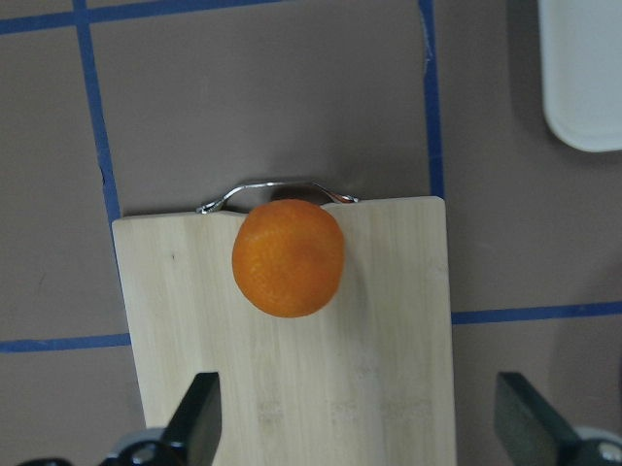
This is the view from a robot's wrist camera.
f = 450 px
For the orange at (288, 256), the width is 6.5 cm.
The distance from the camera to the orange at (288, 256) is 24.8 cm.
